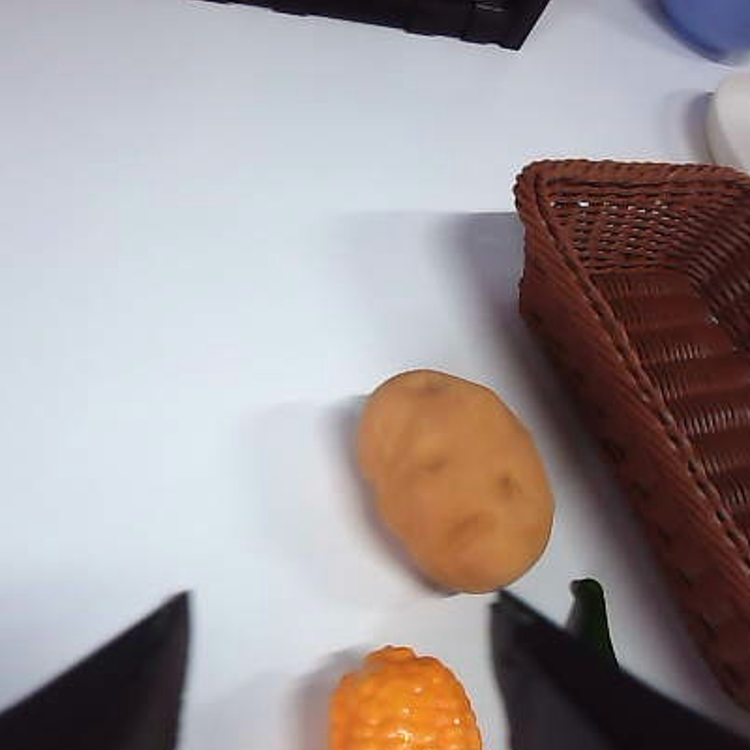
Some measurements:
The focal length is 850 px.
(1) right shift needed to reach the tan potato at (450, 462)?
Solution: yes
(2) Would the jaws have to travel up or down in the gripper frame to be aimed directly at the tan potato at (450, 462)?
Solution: down
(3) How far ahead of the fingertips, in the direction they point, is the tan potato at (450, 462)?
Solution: ~167 millimeters
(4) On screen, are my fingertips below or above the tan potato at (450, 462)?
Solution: below
